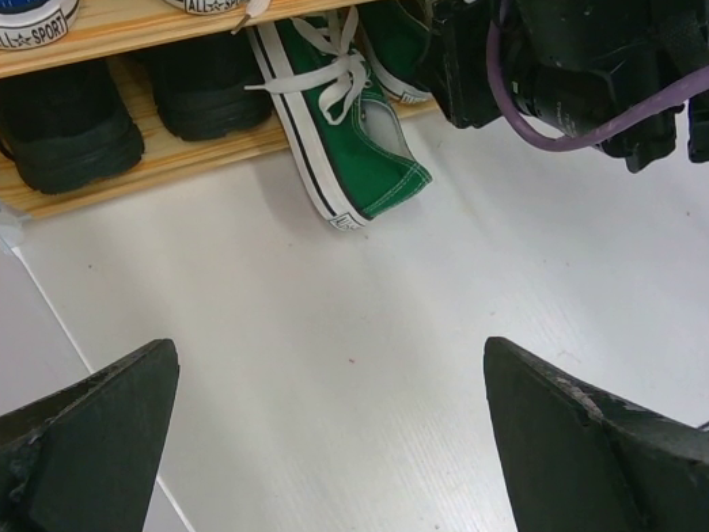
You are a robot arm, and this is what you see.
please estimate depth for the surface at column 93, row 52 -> 274 millimetres
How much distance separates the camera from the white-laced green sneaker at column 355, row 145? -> 372 millimetres
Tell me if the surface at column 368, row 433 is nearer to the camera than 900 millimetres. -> Yep
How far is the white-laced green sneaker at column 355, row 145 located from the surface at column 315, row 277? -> 104 millimetres
